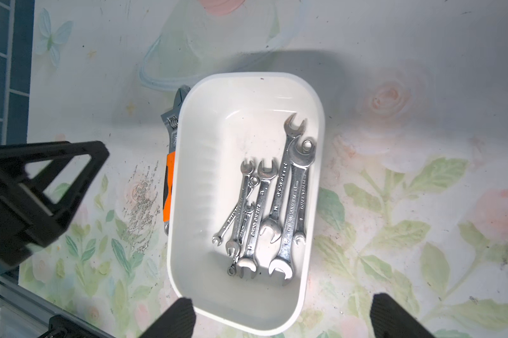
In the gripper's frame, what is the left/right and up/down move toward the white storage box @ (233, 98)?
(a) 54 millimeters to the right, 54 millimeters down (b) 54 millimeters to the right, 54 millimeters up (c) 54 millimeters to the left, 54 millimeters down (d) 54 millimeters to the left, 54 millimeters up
(d)

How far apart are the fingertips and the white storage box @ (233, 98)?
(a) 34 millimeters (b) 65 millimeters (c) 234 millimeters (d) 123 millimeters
(c)

